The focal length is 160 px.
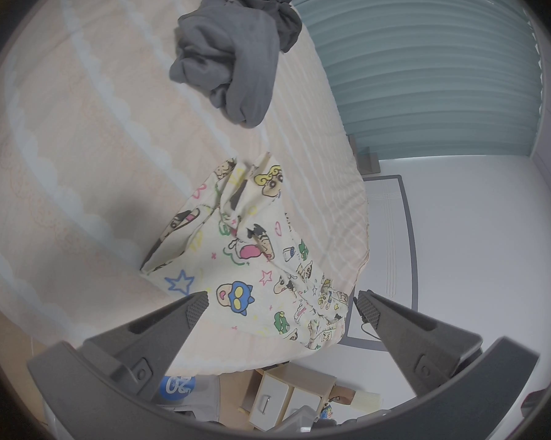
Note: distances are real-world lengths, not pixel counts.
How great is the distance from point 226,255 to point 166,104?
0.558 ft

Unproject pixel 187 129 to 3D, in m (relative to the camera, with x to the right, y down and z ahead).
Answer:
(-0.091, -0.092, 0.138)

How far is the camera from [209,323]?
0.149m

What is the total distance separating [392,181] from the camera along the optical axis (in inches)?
50.89

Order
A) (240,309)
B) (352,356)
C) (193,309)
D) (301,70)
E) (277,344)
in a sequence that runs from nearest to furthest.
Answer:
(193,309)
(240,309)
(277,344)
(301,70)
(352,356)

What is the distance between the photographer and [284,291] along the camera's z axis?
0.849ft

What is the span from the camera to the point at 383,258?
3.210 ft

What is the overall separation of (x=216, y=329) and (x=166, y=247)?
113 millimetres

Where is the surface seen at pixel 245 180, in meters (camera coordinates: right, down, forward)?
(-0.032, -0.042, 0.163)

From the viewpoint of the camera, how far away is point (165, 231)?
0.121 metres

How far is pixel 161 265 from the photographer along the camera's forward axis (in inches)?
4.18

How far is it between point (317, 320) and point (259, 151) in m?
0.407

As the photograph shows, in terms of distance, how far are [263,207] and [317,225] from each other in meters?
0.286

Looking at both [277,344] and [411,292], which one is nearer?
[277,344]

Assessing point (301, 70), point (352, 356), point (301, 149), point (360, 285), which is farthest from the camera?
point (360, 285)

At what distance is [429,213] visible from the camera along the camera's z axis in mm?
956

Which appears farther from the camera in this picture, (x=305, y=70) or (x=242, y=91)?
(x=305, y=70)

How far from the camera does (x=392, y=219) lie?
110.0 cm

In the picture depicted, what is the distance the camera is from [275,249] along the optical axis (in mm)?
209

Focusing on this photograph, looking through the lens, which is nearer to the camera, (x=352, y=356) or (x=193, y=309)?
(x=193, y=309)

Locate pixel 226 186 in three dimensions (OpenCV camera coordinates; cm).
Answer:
(-5.2, -3.5, 16.2)

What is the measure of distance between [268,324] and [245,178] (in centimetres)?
20.9

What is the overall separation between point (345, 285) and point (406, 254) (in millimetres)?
618
